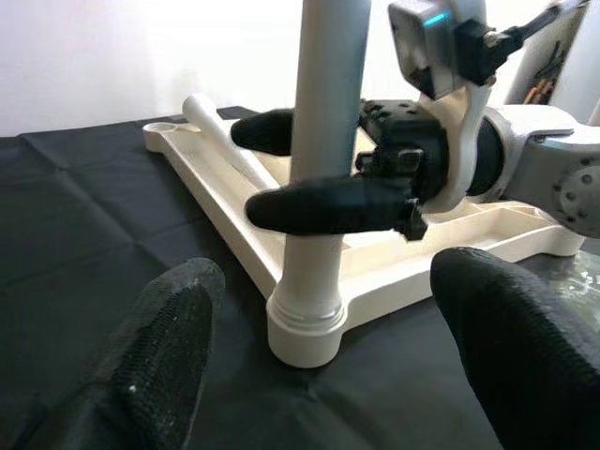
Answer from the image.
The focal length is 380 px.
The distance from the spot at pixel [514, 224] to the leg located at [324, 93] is 338 mm.
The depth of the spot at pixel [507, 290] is 73 mm.
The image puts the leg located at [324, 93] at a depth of 179 mm.
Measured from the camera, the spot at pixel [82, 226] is 395 mm away.
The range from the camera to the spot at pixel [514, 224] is 420 mm.
